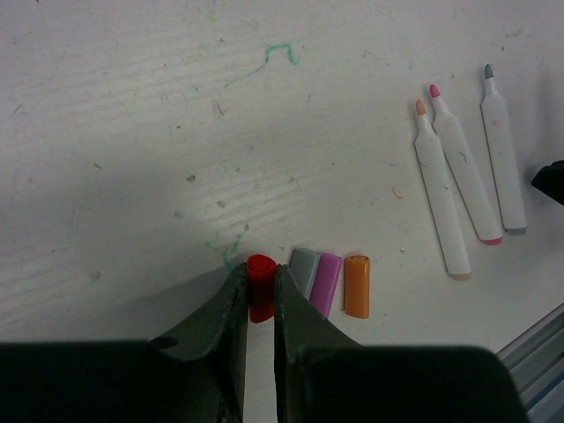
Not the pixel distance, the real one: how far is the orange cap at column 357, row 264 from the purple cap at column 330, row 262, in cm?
The distance is about 1.7 cm.
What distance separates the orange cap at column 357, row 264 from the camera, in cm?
About 17.2 cm.
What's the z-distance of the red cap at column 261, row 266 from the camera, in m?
Estimated at 0.134 m.
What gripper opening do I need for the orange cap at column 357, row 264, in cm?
I'd estimate 1.2 cm.
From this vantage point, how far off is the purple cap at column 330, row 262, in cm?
Estimated at 16.4 cm.
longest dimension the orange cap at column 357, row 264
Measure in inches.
Roughly 1.3 in at its longest.
